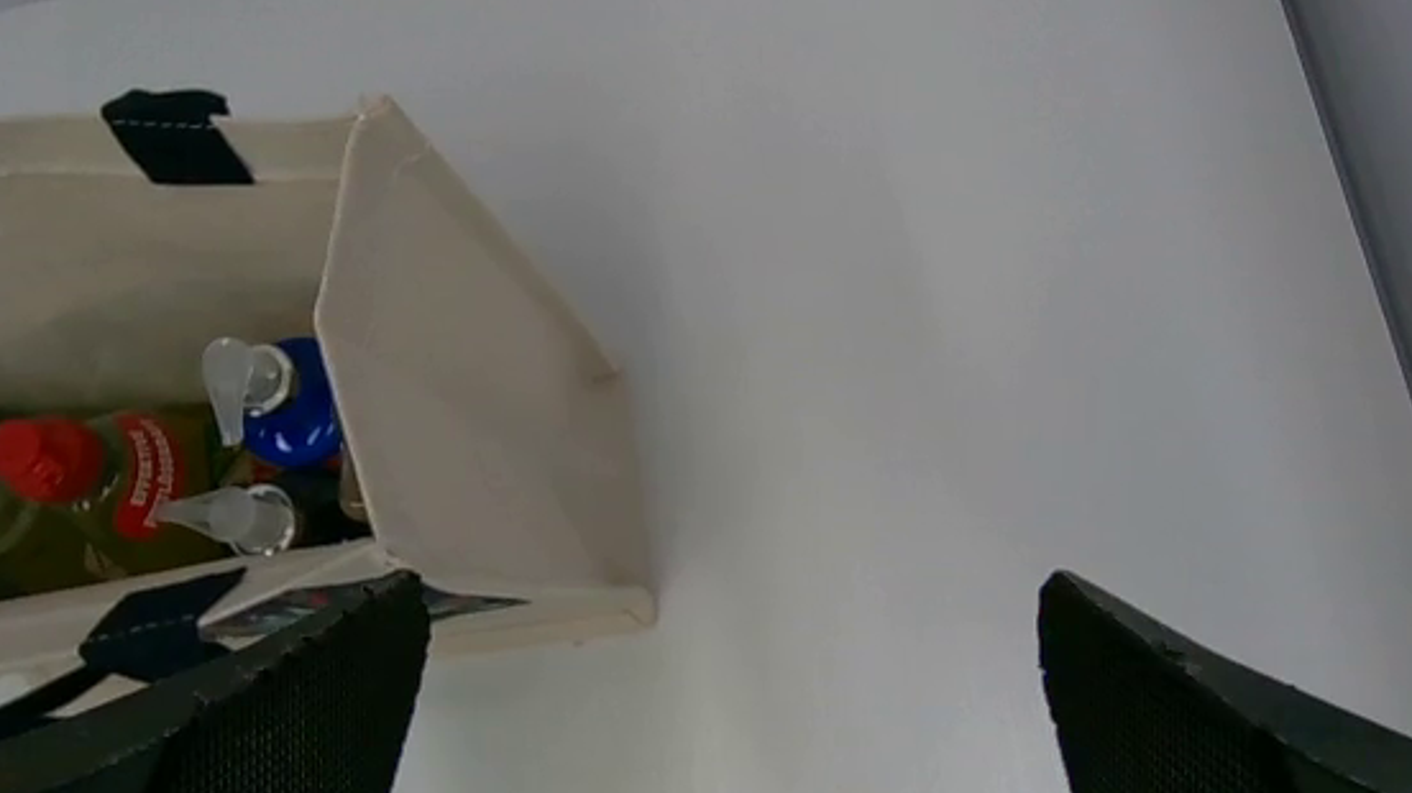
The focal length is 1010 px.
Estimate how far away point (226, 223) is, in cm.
33.2
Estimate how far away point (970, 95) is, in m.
0.552
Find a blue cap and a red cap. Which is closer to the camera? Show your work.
Blue cap: pixel (300, 397), depth ~ 38.8 cm
Red cap: pixel (44, 459), depth ~ 34.1 cm
Compare the depths: 34.1 < 38.8
Closer to the camera: red cap
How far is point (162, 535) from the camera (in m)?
0.377
